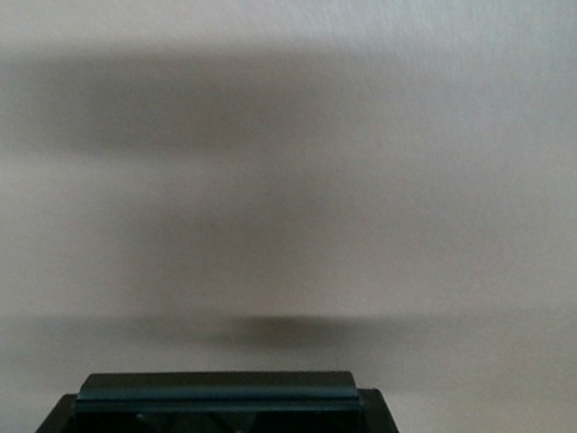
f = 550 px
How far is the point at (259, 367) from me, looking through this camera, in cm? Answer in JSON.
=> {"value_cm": 19.1}
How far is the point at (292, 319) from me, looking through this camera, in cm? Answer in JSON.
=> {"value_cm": 18.6}
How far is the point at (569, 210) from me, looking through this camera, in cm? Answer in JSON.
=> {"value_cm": 17.6}
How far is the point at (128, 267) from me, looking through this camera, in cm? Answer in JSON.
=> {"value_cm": 18.0}
